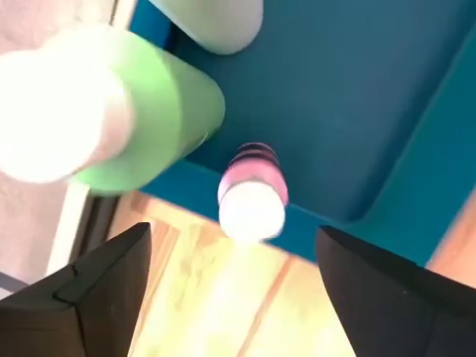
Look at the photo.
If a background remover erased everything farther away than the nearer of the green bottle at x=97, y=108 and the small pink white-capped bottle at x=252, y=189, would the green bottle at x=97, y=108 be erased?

no

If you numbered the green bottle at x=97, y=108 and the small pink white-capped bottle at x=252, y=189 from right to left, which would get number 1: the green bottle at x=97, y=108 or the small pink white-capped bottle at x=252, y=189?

the small pink white-capped bottle

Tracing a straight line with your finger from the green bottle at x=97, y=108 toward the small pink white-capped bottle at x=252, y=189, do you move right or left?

right

